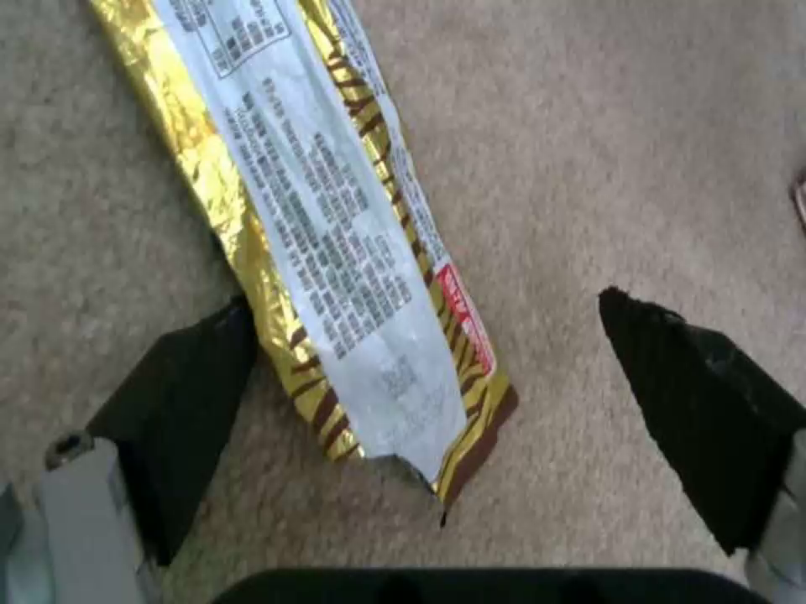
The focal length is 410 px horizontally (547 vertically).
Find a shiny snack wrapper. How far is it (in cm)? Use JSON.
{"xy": [264, 93], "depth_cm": 10.4}
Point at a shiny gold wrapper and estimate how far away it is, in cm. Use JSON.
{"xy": [141, 40], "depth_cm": 9.6}
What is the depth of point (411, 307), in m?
0.111
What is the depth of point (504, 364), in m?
0.147
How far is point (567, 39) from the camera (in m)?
0.185
